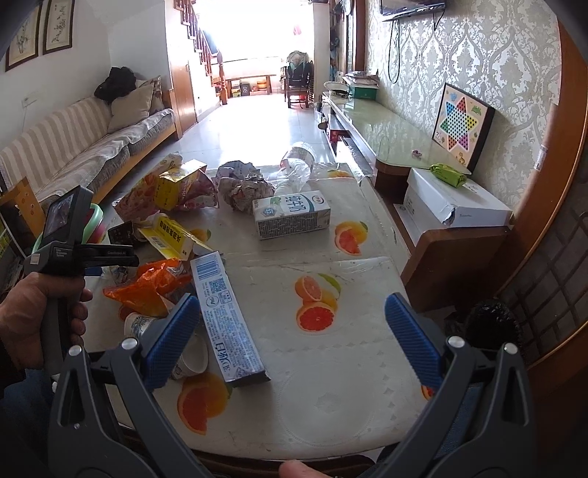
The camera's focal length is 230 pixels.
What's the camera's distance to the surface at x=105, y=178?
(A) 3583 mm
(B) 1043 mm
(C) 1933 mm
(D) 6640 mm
B

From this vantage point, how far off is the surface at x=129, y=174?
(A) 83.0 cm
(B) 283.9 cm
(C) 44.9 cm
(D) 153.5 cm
D

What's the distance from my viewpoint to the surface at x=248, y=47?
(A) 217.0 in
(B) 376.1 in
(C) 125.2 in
C

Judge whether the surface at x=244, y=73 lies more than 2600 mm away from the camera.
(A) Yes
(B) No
A

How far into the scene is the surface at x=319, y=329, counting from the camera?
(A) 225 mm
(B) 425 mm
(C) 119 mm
A

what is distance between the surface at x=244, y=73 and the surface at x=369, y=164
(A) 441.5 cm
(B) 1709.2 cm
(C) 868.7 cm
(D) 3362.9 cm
A

